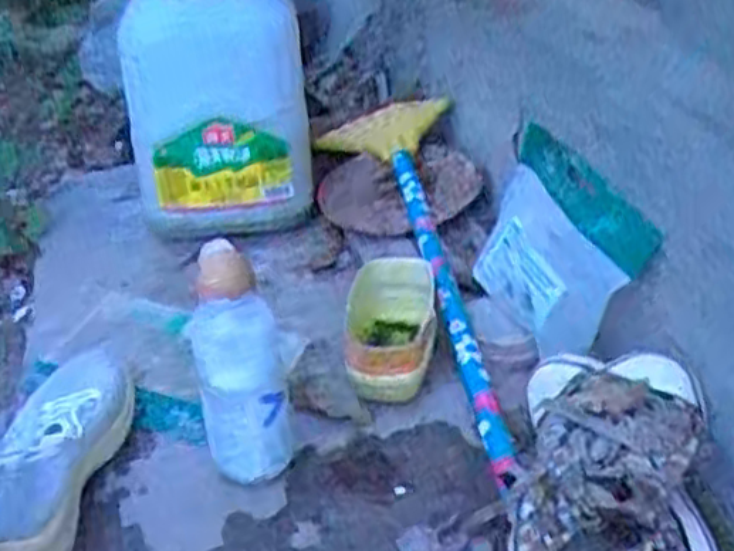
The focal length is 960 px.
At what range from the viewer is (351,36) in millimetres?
1579

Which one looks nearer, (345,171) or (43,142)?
(345,171)

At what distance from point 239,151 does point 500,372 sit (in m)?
0.381

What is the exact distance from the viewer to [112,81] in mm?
1511

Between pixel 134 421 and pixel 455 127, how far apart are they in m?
0.544

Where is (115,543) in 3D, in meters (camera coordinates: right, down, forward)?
(-0.187, 0.200, 0.711)

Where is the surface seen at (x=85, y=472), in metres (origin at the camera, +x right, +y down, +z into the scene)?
(-0.222, 0.155, 0.751)

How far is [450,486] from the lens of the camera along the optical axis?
768mm

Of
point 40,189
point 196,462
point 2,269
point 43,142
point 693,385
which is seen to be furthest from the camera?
point 43,142

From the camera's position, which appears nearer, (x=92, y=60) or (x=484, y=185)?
(x=484, y=185)

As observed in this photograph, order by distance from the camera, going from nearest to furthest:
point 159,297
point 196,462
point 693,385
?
point 693,385, point 196,462, point 159,297

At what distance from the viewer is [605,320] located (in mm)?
803

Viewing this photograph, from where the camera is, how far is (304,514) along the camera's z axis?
0.748 metres

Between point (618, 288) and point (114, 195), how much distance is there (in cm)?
64.1

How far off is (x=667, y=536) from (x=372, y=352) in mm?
321

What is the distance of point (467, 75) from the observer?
114.9 centimetres

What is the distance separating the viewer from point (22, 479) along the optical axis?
69.4 cm

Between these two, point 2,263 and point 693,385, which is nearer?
point 693,385

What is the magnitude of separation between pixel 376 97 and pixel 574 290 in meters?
0.754

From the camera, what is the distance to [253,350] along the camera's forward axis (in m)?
0.711

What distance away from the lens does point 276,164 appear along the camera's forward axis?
1023mm

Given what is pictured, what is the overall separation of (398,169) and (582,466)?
54.1 cm

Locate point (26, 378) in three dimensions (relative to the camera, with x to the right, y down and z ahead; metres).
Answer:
(-0.334, 0.101, 0.930)
